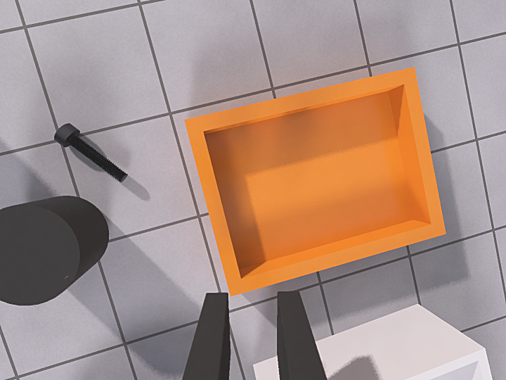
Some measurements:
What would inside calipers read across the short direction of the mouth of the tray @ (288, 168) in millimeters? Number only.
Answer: 50
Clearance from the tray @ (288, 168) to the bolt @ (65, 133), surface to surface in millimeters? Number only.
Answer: 24
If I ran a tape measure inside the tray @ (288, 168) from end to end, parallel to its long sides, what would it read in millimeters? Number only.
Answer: 71
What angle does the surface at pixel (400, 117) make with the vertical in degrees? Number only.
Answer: 0
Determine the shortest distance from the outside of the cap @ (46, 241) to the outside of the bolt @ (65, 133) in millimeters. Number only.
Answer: 12
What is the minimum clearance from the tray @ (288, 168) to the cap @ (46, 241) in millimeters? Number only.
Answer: 36
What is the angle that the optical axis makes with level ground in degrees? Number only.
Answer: 82
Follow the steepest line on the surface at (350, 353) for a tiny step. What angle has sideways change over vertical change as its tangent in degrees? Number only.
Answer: 0
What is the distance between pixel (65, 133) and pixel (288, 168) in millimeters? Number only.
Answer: 76
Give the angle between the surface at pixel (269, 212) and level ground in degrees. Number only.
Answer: 0
